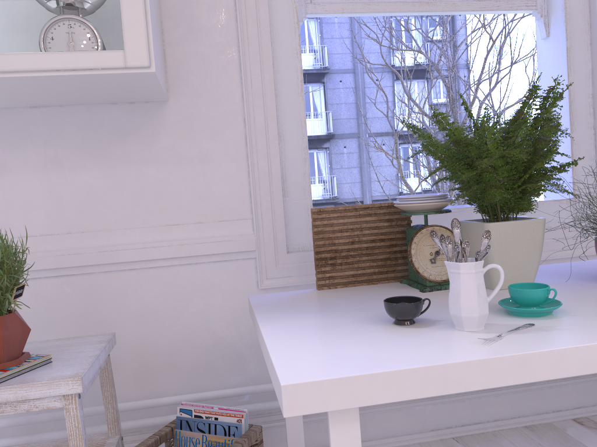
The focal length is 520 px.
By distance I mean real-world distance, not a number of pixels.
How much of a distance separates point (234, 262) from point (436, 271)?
2.29 ft

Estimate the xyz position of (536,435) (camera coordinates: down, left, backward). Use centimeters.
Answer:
(74, -83, -180)

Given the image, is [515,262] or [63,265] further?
[63,265]

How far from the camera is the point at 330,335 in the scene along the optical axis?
39.5 inches

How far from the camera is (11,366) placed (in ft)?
3.87

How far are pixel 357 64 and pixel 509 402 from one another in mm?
3991

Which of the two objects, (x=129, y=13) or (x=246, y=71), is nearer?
(x=129, y=13)

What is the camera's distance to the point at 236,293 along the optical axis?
176 cm

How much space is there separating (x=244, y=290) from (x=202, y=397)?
37 cm

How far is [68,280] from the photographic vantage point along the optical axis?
1.67 metres

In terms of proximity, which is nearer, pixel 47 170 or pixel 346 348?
pixel 346 348

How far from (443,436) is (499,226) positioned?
933 mm

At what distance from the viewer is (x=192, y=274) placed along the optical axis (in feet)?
5.67

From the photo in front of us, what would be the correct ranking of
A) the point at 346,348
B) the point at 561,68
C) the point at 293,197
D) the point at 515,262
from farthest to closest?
the point at 561,68 > the point at 293,197 > the point at 515,262 > the point at 346,348

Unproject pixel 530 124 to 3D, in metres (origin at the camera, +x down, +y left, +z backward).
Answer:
(-0.23, -0.53, -1.18)

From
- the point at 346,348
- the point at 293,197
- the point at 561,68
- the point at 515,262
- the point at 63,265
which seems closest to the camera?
the point at 346,348

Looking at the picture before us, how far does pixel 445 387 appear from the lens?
31.5 inches

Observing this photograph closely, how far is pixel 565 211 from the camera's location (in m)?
1.99

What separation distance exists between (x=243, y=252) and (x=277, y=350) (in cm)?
83

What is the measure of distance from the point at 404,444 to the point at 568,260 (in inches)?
36.2

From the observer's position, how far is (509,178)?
4.13 feet

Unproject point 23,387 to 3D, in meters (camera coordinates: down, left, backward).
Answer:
(0.35, 0.59, -1.11)

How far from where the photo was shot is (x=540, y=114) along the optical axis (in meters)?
1.25
